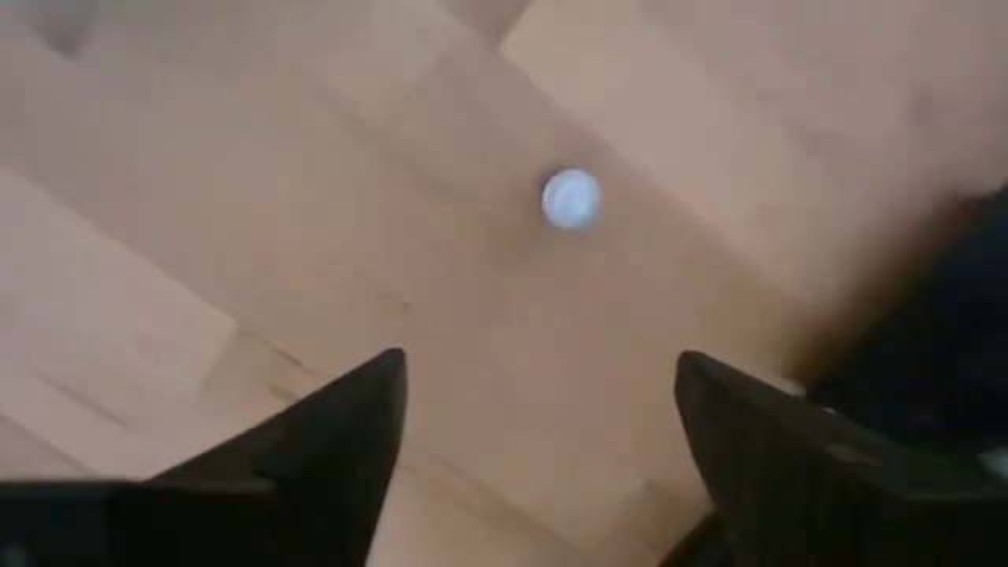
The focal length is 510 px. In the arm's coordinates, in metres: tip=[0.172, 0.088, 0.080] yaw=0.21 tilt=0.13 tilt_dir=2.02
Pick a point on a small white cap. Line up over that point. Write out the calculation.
Small white cap: pixel (570, 199)
Spot straight below the gripper: (537, 274)
Offset right in the image ~ 0.009 m
Offset up in the image ~ 0.032 m
Image right, in the arm's axes = (cos(yaw), sin(yaw)) = (cos(0.21), sin(0.21)) = (0.978, 0.208)
Image up, in the arm's axes = (-sin(yaw), cos(yaw)) = (-0.208, 0.978)
Move = offset right * image right + offset up * image up = 0.009 * (0.978, 0.208) + 0.032 * (-0.208, 0.978) = (0.002, 0.033) m
Goal = tip + move = (0.172, 0.088) + (0.002, 0.033) = (0.174, 0.121) m
Length of the move = sqrt(0.002**2 + 0.033**2) = 0.033 m
Lined up to begin with (within 0.02 m)? 0.033 >= 0.02, so no
